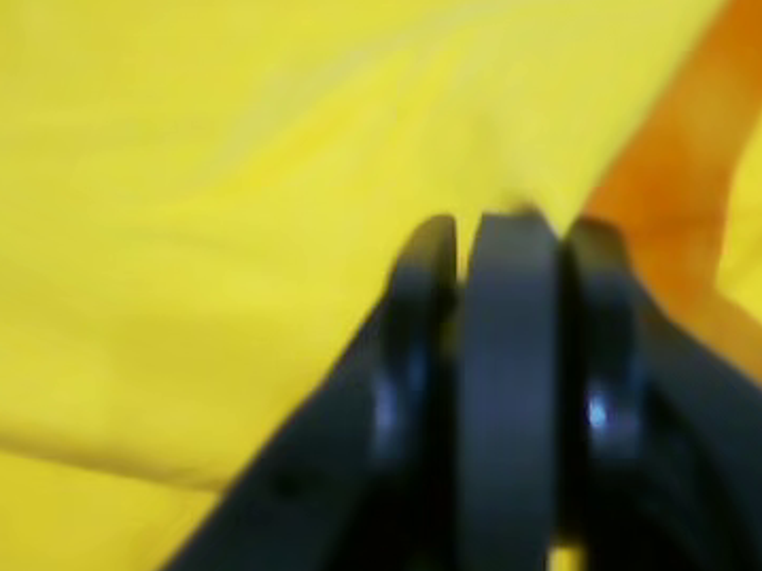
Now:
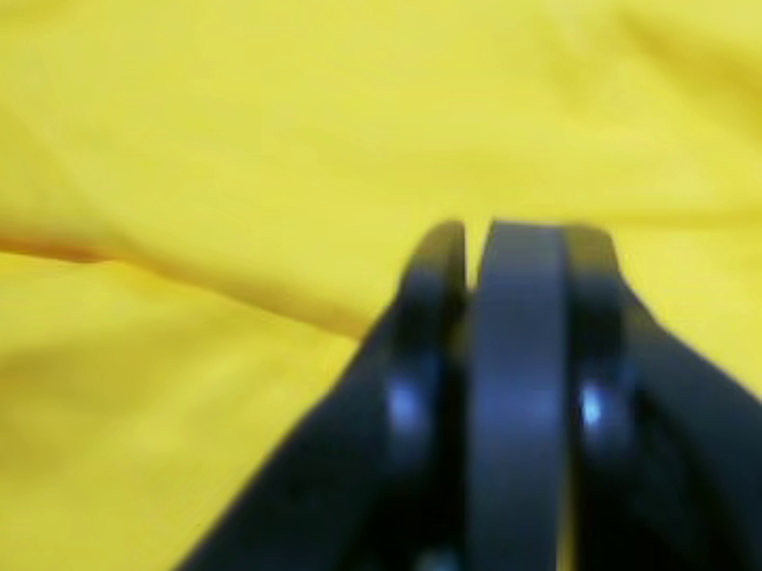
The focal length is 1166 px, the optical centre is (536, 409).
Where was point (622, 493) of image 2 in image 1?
on the gripper
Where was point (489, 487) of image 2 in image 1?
on the gripper
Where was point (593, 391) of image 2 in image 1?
on the gripper
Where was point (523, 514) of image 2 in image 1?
on the gripper
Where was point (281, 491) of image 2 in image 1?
on the gripper
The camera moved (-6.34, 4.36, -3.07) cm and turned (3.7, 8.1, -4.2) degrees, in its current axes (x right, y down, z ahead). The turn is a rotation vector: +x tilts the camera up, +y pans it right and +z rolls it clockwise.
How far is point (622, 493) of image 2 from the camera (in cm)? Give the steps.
In image 1: it moves with the camera, so can't triangulate
Depth ≈ 9.0 cm
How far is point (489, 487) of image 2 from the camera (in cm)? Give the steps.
In image 1: it moves with the camera, so can't triangulate
Depth ≈ 8.8 cm
